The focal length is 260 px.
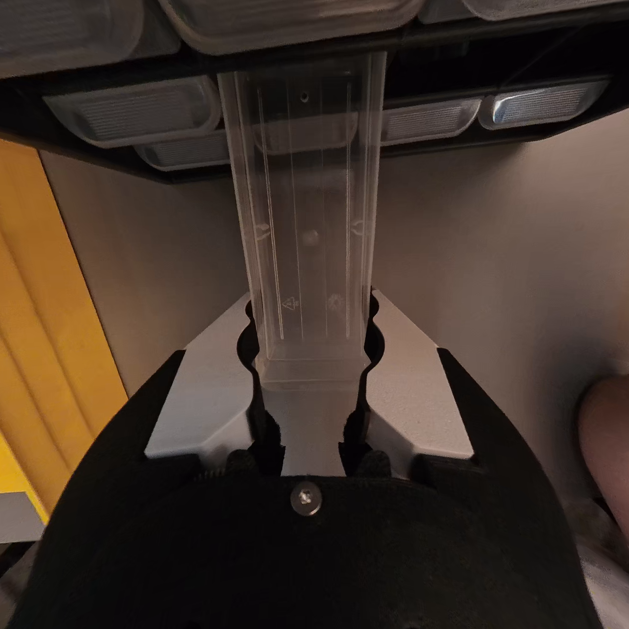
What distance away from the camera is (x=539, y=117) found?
13.9 centimetres

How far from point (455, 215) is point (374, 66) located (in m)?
0.135

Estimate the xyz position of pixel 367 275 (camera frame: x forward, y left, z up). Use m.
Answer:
(0.126, -0.025, 0.019)

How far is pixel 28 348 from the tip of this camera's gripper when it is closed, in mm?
174

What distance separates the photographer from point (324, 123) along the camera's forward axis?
0.114 m

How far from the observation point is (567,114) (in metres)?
0.138

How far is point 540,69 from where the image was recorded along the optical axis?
0.389 ft

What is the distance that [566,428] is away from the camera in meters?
0.265

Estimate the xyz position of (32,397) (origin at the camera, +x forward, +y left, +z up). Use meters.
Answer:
(0.157, 0.168, -0.050)

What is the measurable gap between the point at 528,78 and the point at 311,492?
0.186m

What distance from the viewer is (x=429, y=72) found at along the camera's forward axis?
0.116 meters

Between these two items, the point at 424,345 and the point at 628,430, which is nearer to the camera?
the point at 424,345

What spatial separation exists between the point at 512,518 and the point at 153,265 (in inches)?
9.51

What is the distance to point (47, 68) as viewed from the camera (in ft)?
0.212

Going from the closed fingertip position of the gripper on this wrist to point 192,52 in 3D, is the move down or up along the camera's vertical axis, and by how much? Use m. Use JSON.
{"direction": "up", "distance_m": 0.059}

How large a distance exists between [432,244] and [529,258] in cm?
8.0

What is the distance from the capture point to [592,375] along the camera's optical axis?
0.807ft

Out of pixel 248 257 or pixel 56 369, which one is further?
pixel 56 369

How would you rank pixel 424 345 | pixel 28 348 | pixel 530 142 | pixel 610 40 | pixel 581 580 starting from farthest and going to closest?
pixel 530 142
pixel 28 348
pixel 610 40
pixel 424 345
pixel 581 580

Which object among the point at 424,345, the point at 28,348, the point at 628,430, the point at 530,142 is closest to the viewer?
the point at 424,345

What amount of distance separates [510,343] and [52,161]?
385 millimetres

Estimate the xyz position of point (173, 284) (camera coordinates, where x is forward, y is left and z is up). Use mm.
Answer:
(214, 114, 24)

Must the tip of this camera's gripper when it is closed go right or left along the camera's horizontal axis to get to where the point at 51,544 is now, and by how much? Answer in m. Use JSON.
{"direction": "left", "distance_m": 0.047}

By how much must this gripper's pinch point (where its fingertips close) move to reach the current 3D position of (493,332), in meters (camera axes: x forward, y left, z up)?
(0.078, -0.157, -0.030)

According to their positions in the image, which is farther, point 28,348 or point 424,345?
point 28,348

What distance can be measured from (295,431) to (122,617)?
0.775 ft

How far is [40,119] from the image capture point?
90 millimetres
